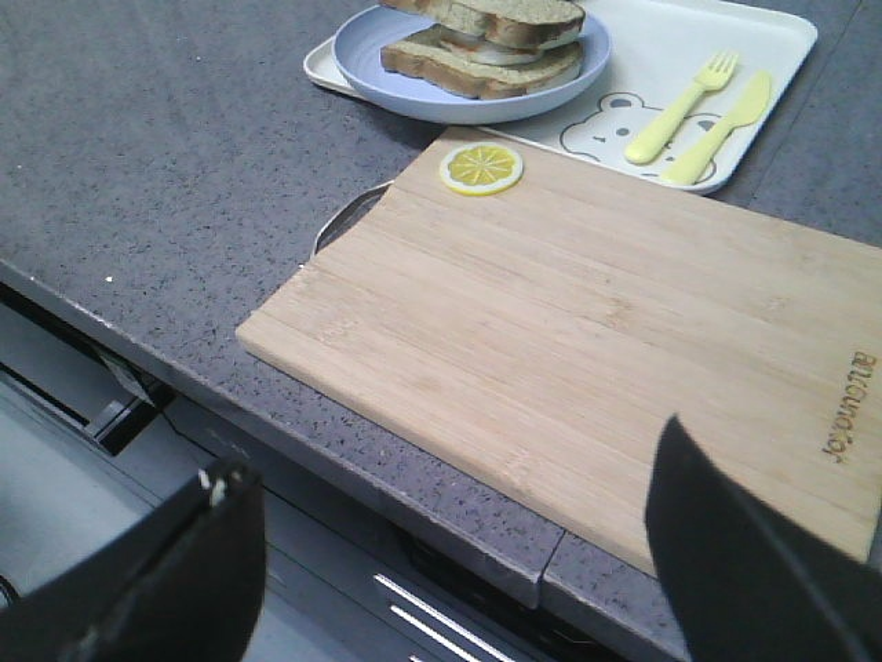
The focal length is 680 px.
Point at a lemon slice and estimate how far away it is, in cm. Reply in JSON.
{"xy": [478, 168], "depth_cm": 47.4}
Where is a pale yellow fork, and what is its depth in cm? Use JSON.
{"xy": [714, 75], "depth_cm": 54.2}
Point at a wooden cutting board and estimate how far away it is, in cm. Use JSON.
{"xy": [525, 330], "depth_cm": 38.1}
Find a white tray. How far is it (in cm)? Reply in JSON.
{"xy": [663, 37], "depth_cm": 59.9}
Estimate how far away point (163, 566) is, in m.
0.081
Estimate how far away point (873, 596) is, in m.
0.070
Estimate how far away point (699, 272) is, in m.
0.397
